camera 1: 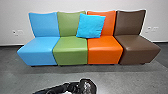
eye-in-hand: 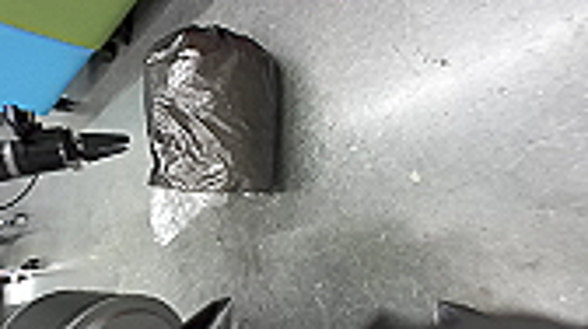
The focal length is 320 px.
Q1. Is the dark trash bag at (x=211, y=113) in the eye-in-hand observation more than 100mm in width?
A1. Yes.

